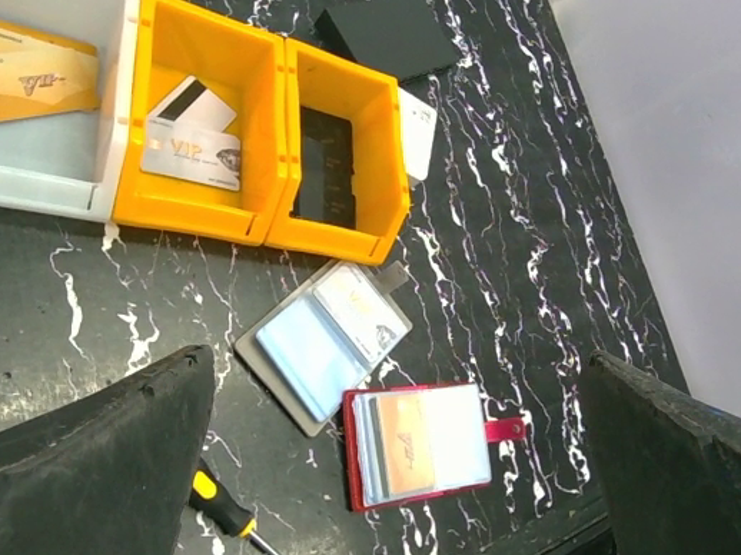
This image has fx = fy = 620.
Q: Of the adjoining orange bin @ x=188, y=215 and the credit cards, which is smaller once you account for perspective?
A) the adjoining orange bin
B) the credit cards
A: B
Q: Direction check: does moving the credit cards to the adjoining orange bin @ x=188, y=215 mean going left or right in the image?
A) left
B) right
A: A
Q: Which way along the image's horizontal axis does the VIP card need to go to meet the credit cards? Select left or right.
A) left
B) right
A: B
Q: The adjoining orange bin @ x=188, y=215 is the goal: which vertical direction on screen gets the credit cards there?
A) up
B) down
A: A
